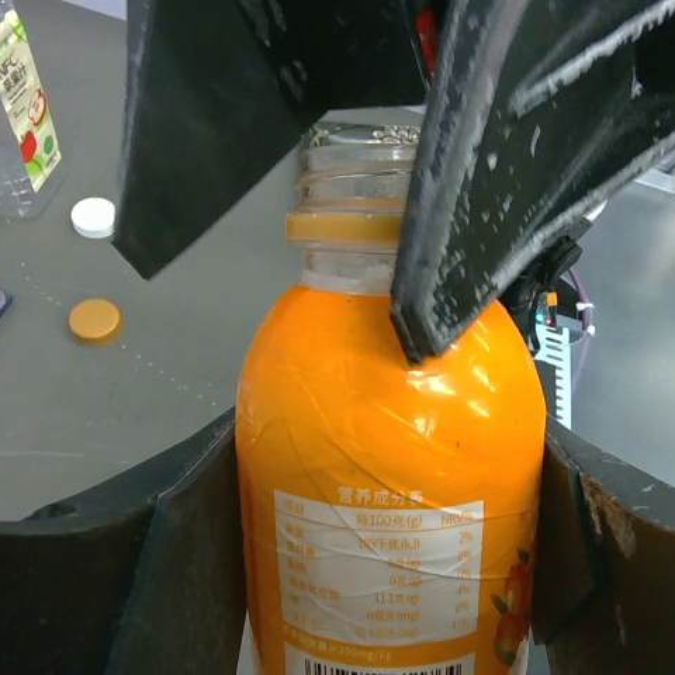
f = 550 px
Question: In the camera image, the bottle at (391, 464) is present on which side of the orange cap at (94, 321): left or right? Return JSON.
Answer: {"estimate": "right"}

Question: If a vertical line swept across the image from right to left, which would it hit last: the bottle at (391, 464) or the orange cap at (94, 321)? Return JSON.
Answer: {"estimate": "the orange cap"}

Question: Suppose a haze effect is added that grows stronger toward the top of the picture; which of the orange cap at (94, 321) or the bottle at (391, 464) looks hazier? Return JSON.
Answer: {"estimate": "the orange cap"}

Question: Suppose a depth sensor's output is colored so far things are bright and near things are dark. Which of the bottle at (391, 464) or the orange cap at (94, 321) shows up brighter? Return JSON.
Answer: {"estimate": "the orange cap"}

